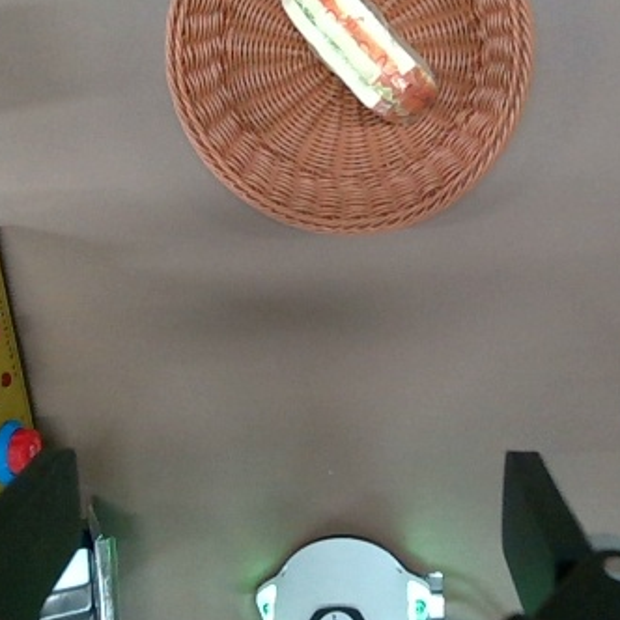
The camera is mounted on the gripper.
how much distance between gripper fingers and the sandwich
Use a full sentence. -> The straight-line distance between the gripper tips and the sandwich is 42.0 cm.
